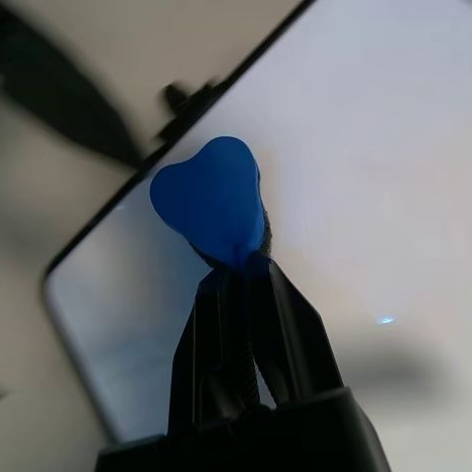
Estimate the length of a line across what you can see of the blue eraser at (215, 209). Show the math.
Real size ≈ 3.1 cm
Opposite edges: (178, 231), (259, 185)
Size in the image = √((259 − 178)² + (231 − 185)²) = 93 px
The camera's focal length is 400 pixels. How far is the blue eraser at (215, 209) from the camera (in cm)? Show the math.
Depth = focal length × real size ÷ size in the image = 400 × 3.1 ÷ 93 = 13.3 cm
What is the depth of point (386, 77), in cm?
16.5
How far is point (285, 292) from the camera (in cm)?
10.2
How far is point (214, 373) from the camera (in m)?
0.09
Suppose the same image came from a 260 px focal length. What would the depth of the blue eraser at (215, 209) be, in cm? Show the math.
Depth = focal length × real size ÷ size in the image = 260 × 3.1 ÷ 93 = 8.7 cm
